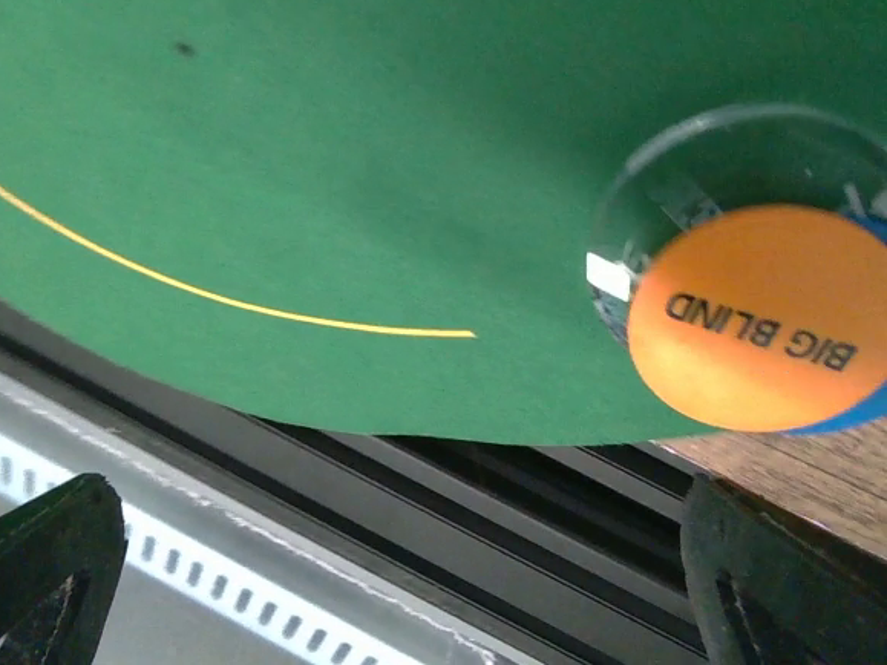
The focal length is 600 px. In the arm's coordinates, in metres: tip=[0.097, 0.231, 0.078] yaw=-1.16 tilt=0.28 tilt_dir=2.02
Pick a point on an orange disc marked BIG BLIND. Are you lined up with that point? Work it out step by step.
Orange disc marked BIG BLIND: at (759, 311)
Spot straight below the gripper: (475, 325)
Offset right in the image ~ 0.056 m
Offset up in the image ~ 0.021 m
Image right, in the arm's axes = (cos(yaw), sin(yaw)) = (cos(-1.16), sin(-1.16)) = (0.399, -0.917)
Image up, in the arm's axes = (-sin(yaw), cos(yaw)) = (0.917, 0.399)
Move = offset right * image right + offset up * image up = 0.056 * (0.399, -0.917) + 0.021 * (0.917, 0.399) = (0.042, -0.043) m
New position = tip + move = (0.097, 0.231) + (0.042, -0.043) = (0.139, 0.188) m
Length of the move = sqrt(0.042**2 + (-0.043)**2) = 0.060 m
Lined up (within 0.02 m)? 0.060 >= 0.02, so no
